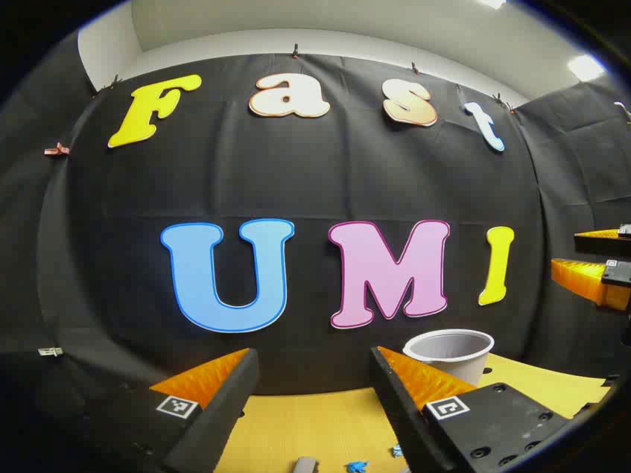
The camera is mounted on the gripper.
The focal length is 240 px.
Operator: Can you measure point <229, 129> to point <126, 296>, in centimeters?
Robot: approximately 55.1 cm
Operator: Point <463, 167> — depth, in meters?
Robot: approximately 0.617 m
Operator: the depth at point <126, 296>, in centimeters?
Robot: approximately 44.6 cm
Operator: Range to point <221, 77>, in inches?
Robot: approximately 21.1 in
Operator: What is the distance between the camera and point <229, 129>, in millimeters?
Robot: approximately 518 mm
